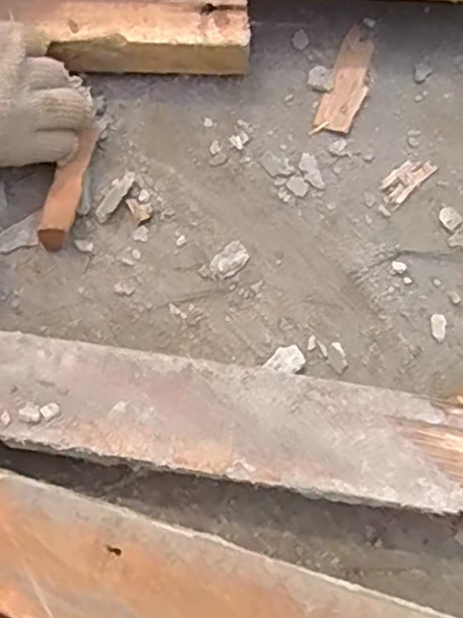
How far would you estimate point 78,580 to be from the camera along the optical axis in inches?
12.85

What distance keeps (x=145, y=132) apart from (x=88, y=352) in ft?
0.622

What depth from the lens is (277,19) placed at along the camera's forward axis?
0.522m

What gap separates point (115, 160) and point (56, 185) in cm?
5.1

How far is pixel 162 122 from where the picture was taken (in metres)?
0.498

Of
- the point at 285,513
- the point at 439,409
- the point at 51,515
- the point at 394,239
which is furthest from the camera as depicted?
the point at 394,239

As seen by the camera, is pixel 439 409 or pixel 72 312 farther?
pixel 72 312

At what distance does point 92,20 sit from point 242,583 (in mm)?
372

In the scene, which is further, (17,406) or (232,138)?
(232,138)

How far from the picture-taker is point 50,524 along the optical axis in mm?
333

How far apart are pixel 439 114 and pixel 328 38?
0.339 feet

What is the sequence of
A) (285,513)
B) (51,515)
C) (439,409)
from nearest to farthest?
(51,515), (439,409), (285,513)

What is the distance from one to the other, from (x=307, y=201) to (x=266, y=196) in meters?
0.030

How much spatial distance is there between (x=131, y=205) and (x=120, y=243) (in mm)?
28

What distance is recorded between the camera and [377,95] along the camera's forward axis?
0.504 metres

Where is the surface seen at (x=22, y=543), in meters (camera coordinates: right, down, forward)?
(-0.098, 0.110, 0.331)

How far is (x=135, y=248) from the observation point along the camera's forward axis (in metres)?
0.469

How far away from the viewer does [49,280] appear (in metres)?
0.462

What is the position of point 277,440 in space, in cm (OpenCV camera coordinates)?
(2.4, 7.0, 37.1)

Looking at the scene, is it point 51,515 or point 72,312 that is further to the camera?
point 72,312

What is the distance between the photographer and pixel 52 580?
1.072 feet

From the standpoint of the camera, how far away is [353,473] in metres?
0.366

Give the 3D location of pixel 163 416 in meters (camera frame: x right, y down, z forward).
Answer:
(-0.037, 0.058, 0.377)
